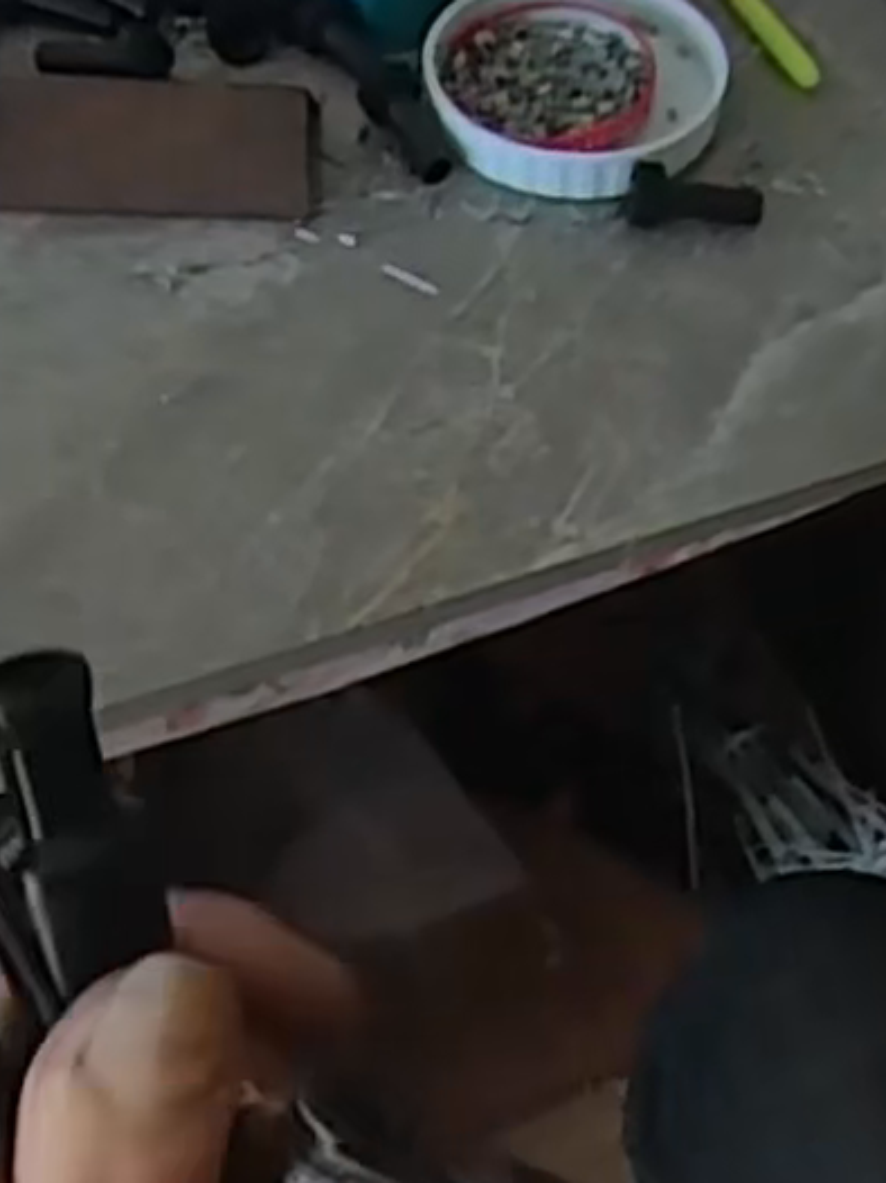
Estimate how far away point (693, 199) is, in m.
0.44
